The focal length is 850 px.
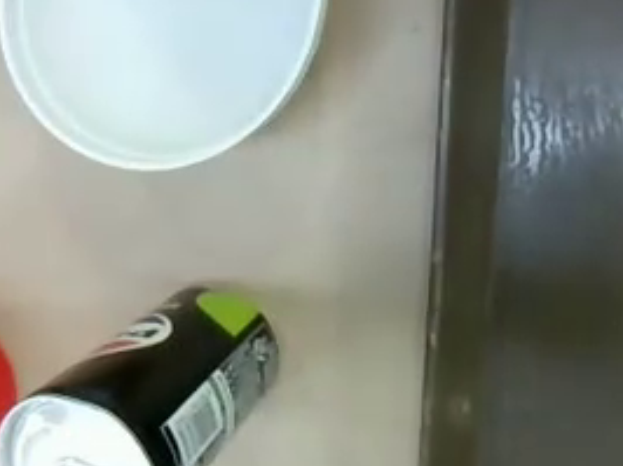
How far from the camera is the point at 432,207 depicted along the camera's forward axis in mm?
291

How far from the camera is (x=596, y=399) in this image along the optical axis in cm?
28.8

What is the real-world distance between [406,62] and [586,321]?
0.360 feet

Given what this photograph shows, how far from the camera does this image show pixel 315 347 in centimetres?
31.4

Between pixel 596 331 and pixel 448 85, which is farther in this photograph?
pixel 596 331

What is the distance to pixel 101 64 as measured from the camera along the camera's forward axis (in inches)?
12.39

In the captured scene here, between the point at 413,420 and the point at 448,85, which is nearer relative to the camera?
the point at 448,85

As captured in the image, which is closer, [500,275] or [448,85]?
[448,85]

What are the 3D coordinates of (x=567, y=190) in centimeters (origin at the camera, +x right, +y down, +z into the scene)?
(8.6, -1.5, 27.7)

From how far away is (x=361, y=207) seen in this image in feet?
0.978

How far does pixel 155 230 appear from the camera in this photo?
12.65 inches

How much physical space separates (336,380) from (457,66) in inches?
4.94

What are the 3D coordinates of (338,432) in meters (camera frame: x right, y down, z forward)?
(0.009, 0.076, 0.318)

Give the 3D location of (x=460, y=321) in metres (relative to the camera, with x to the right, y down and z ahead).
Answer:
(0.050, 0.030, 0.283)

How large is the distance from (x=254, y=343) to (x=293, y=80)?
9.6 cm

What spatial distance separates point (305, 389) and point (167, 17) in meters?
0.148

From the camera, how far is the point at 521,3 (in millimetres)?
269

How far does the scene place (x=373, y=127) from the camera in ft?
0.957

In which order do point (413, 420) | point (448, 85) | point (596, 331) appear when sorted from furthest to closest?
1. point (413, 420)
2. point (596, 331)
3. point (448, 85)

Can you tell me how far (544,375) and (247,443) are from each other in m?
0.120

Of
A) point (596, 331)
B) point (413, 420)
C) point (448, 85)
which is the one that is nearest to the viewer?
point (448, 85)

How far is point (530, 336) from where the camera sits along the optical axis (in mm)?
290

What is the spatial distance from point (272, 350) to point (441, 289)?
7.4 cm
